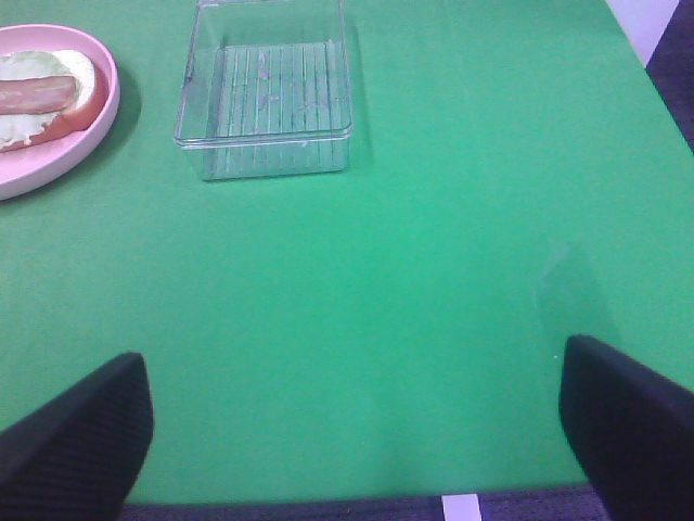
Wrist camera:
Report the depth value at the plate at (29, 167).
438 millimetres
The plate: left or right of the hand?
left
